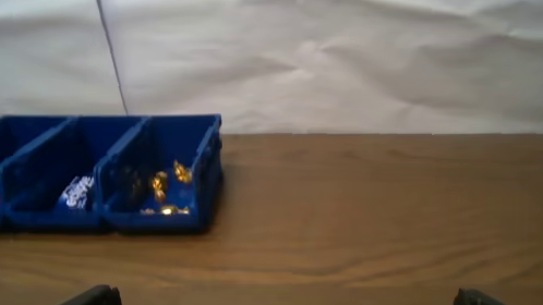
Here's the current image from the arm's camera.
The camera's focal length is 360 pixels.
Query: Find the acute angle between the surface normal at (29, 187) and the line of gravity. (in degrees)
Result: 86
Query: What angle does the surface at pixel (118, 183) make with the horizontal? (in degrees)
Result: 85
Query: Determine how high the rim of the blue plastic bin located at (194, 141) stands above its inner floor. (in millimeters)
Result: 78
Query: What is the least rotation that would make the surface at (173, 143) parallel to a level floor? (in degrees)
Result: 88
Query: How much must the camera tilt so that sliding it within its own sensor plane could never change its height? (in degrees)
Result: 64
